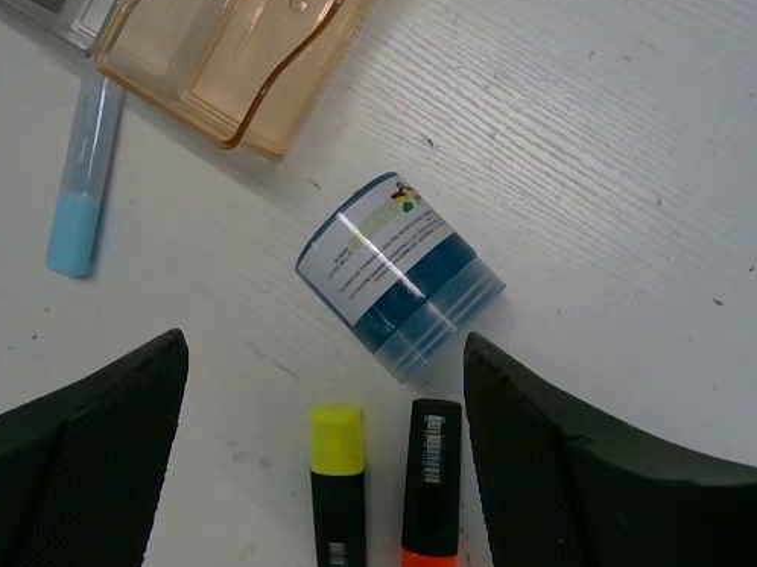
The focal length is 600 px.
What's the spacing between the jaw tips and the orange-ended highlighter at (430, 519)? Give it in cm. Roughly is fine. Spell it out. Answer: seventeen centimetres
